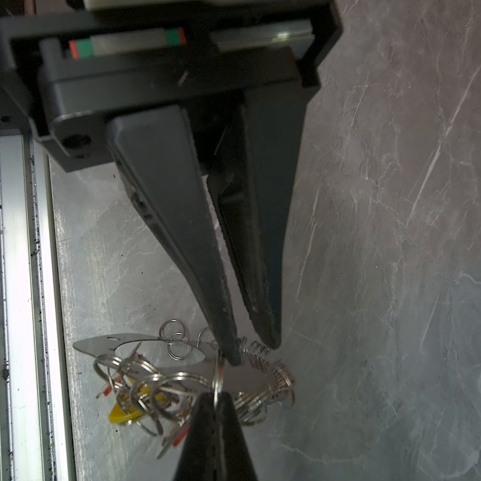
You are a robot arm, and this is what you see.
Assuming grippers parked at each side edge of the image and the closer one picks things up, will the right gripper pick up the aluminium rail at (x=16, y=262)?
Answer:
no
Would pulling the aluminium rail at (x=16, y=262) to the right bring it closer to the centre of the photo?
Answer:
yes
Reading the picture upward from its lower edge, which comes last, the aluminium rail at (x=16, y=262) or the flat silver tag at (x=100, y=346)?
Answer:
the aluminium rail
